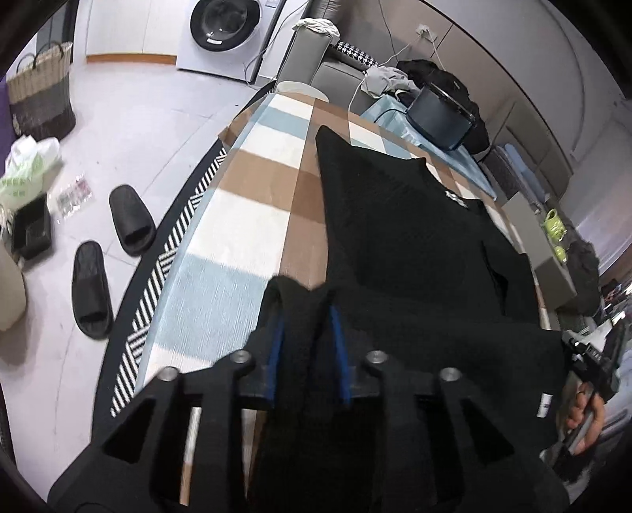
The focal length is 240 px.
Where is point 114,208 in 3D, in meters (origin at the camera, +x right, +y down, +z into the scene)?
(-0.658, -0.130, 0.636)

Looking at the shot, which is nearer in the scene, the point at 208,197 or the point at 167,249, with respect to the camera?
the point at 208,197

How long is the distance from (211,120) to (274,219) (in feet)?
4.065

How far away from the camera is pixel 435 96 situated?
778mm

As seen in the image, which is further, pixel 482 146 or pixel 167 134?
pixel 482 146

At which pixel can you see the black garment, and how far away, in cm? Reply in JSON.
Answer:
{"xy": [415, 237], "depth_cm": 24.7}

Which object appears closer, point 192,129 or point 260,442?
point 260,442

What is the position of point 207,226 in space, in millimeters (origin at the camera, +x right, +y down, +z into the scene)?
(-81, -17, 190)

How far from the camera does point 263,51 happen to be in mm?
1367

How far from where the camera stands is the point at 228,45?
4.062 feet

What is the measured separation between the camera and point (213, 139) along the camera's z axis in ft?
3.467

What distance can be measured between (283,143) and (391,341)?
10.30 inches

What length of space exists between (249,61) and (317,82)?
62.2 cm

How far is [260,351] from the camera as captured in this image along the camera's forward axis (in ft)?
0.274

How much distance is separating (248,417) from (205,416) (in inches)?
3.82

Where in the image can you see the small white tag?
(545, 405)

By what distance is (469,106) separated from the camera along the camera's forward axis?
1276 millimetres

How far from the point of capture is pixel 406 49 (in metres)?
1.665

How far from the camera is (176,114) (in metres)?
1.075
